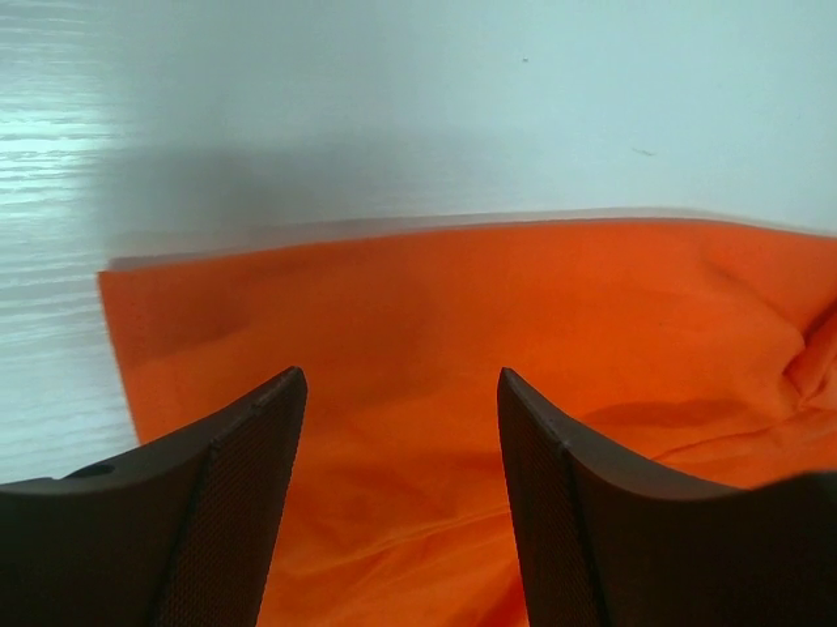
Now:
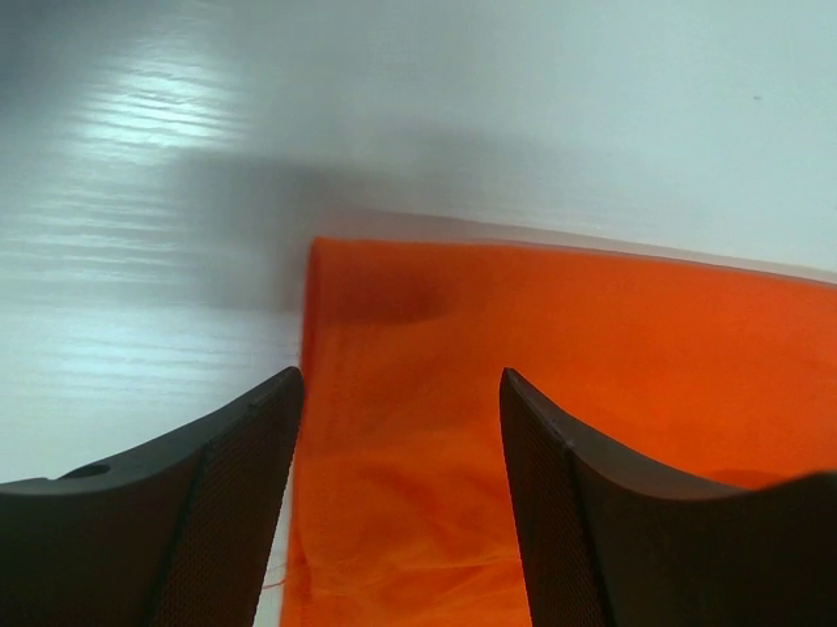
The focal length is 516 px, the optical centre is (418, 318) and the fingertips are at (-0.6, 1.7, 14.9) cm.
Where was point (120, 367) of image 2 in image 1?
out of view
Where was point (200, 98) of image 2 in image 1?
out of view
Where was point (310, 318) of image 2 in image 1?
[118, 349]
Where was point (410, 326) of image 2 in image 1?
[229, 338]
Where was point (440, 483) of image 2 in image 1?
[315, 483]
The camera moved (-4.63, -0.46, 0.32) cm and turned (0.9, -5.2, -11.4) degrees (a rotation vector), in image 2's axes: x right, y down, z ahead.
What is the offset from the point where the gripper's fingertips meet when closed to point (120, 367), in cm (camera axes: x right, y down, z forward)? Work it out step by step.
In image 1: out of view, so can't triangulate
Depth by eye ≈ 16.3 cm
Right of the camera = (x - centre x) · depth / focal length = (120 - 418) · 16.3 / 516 = -9.4 cm
Down from the camera = (y - centre y) · depth / focal length = (367 - 318) · 16.3 / 516 = 1.5 cm
From the fingertips = (right, down, depth) - fingertips = (-9.4, 1.5, 16.3) - (-0.6, 1.7, 14.9) = (-8.8, -0.2, 1.4) cm
Would the fingertips close on that exact spot? no
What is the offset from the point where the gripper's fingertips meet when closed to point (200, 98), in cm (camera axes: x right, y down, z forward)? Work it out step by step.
In image 1: out of view, so can't triangulate
Depth by eye ≈ 13.9 cm
Right of the camera = (x - centre x) · depth / focal length = (200 - 418) · 13.9 / 516 = -5.9 cm
Down from the camera = (y - centre y) · depth / focal length = (98 - 318) · 13.9 / 516 = -5.9 cm
From the fingertips = (right, down, depth) - fingertips = (-5.9, -5.9, 13.9) - (-0.6, 1.7, 14.9) = (-5.3, -7.6, -1.0) cm
Would the fingertips close on that exact spot? no
